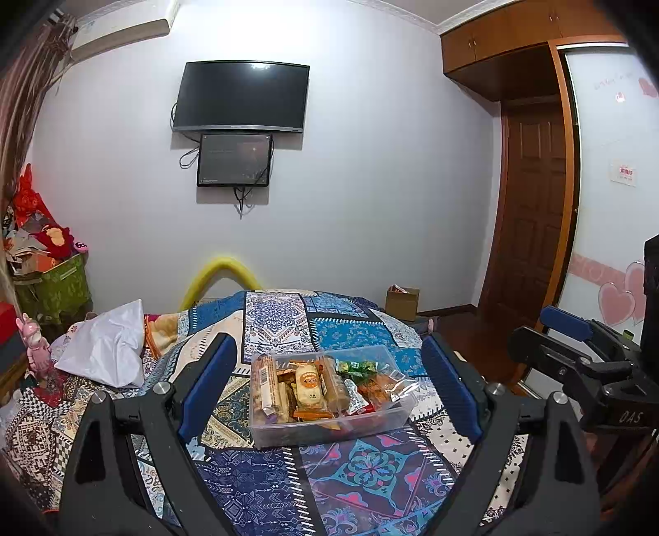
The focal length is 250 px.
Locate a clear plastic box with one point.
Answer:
[330,429]

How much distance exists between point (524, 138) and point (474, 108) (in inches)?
19.51

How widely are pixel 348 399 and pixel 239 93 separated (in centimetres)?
141.5

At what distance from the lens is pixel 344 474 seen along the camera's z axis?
267 mm

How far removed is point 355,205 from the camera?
152.2 cm

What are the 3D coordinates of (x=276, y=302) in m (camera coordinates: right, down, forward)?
(-0.151, 0.101, 0.696)

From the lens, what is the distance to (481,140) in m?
1.69

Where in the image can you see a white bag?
[107,342]

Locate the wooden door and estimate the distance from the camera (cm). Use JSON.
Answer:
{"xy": [531, 206], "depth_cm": 146.5}

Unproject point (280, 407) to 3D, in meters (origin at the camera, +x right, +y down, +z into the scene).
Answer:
(-0.070, 0.197, 0.309)

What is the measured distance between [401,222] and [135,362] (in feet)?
5.43

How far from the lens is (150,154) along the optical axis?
1056mm

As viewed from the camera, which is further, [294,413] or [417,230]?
[417,230]

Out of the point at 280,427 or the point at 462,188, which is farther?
the point at 462,188

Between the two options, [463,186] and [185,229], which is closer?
[185,229]

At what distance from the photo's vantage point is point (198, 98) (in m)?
0.99

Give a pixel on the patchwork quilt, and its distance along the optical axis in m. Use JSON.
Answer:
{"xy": [371, 474], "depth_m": 0.264}

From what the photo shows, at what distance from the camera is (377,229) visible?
1616 millimetres

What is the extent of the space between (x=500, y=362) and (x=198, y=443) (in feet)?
5.97

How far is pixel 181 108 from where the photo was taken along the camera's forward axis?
0.97 metres

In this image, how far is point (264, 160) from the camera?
3.984ft
